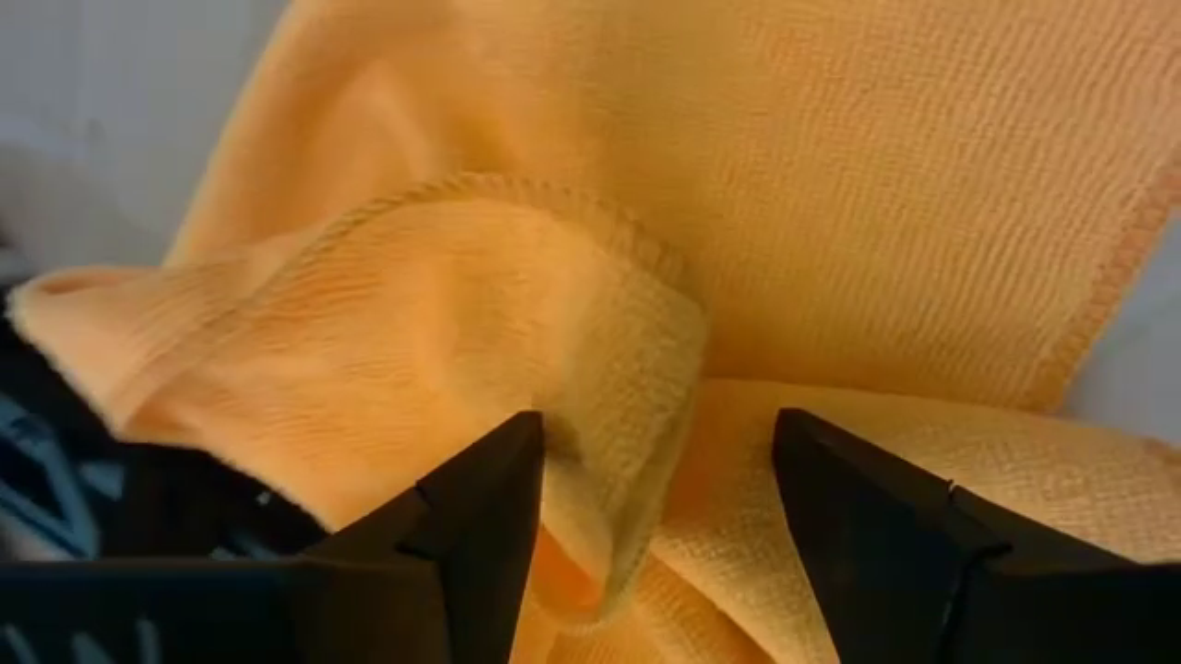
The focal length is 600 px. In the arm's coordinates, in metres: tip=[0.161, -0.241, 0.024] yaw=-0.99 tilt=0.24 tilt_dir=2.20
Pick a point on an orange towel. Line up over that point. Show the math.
Orange towel: at (609, 369)
Where the gripper would land: (650, 442)
Offset right in the picture ≈ -0.007 m
Offset up in the picture ≈ 0.015 m
Picture right, in the arm's axes = (cos(yaw), sin(yaw)) = (cos(-0.99), sin(-0.99)) = (0.549, -0.836)
Picture up, in the arm's axes = (-sin(yaw), cos(yaw)) = (0.836, 0.549)
Move = offset right * picture right + offset up * picture up = -0.007 * (0.549, -0.836) + 0.015 * (0.836, 0.549) = (0.009, 0.014) m
New position = tip + move = (0.161, -0.241) + (0.009, 0.014) = (0.170, -0.227) m
Distance to move = sqrt(0.009^2 + 0.014^2) = 0.017 m
Already lined up (within 0.02 m)? 0.017 < 0.02, so yes
